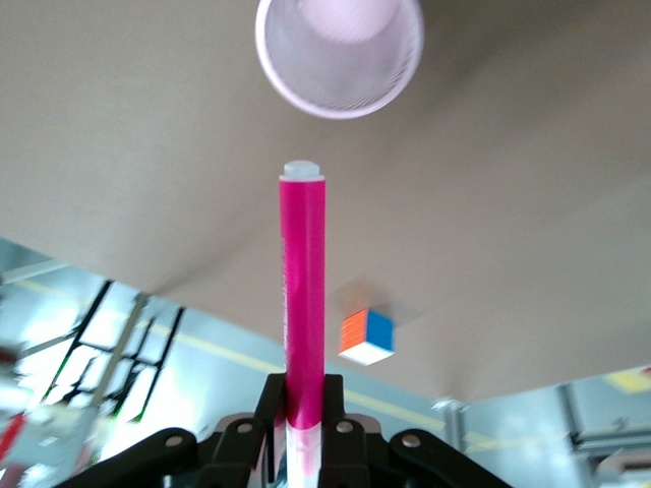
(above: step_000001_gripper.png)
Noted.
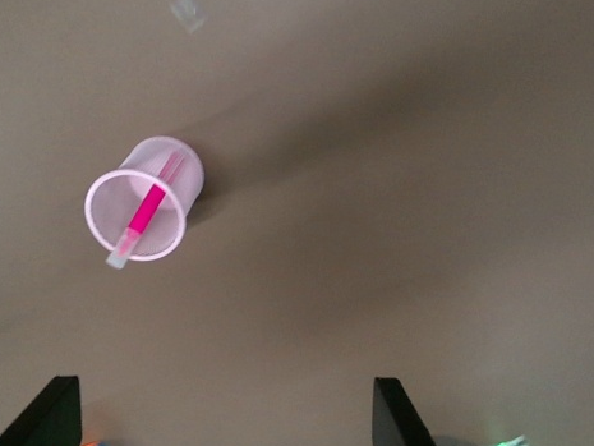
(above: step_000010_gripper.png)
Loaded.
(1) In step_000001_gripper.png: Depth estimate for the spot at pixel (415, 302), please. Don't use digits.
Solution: Twenty-three inches.
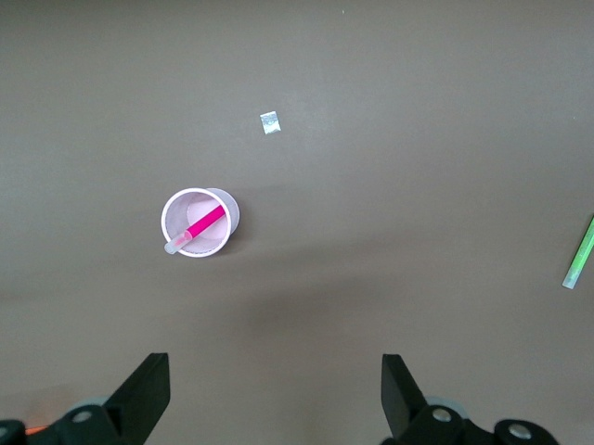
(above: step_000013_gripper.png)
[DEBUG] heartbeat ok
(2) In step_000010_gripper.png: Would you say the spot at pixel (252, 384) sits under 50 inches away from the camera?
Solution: Yes.
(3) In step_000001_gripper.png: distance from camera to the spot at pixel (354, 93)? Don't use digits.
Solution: Ten inches.
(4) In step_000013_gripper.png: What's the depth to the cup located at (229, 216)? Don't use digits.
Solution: Nineteen inches.
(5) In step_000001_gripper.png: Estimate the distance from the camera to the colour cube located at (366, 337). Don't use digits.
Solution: Twenty-three inches.
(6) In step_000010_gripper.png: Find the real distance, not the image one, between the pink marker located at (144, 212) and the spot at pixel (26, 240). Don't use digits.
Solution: Eight inches.
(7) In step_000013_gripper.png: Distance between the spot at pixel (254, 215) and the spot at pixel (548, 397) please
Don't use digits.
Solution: Twenty-three inches.
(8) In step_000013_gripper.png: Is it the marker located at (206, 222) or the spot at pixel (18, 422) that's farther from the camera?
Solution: The marker located at (206, 222).
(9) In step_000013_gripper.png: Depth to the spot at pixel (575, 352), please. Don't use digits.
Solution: Twenty-four inches.
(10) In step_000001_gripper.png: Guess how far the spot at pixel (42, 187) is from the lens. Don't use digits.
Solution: Eighteen inches.
